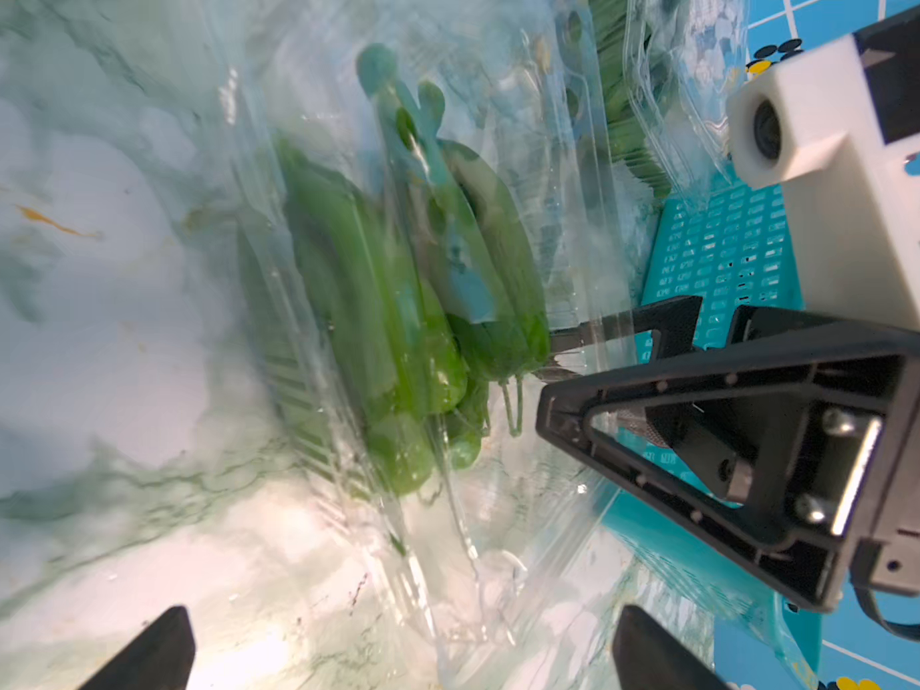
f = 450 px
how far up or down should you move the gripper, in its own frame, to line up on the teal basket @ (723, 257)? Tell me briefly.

1.6 cm up in the tool frame.

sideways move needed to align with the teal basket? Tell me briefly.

22.9 cm right or so.

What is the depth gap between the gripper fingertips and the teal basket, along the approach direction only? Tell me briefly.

The teal basket: 25.2 cm.

